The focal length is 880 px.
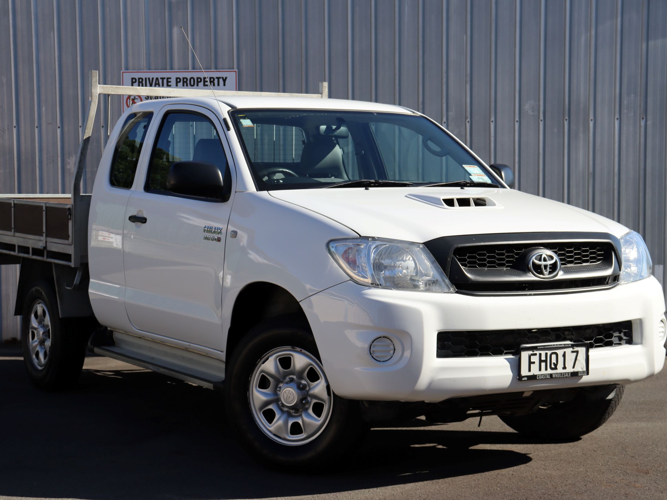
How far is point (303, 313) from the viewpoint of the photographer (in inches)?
172

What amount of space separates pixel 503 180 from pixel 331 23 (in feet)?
13.9

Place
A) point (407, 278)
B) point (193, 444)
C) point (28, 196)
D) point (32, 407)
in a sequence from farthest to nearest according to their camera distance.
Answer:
point (28, 196) > point (32, 407) > point (193, 444) > point (407, 278)

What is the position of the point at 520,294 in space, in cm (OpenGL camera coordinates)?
(86, -20, -406)

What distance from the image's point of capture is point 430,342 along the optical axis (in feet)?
12.7

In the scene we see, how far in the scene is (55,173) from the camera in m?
9.73

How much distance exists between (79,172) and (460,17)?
15.1 ft

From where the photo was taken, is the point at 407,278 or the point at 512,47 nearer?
the point at 407,278

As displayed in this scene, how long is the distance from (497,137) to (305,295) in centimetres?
556

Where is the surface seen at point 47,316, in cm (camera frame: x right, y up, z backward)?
(-217, -51, -670)

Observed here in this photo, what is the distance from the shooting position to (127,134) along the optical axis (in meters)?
6.04

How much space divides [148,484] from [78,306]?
2.56 meters

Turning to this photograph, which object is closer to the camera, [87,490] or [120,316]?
[87,490]

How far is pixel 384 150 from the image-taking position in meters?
5.54

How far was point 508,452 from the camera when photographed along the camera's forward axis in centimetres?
501

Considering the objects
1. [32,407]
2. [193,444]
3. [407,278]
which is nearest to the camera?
[407,278]

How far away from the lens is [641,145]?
9033 millimetres

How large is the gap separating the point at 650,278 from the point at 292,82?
18.7ft

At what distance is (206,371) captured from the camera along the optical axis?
5114 millimetres

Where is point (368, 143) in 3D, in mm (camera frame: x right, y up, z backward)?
(221, 663, -5518)

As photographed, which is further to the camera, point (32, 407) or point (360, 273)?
point (32, 407)

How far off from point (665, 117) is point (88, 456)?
6738 millimetres

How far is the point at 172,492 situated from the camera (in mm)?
4160
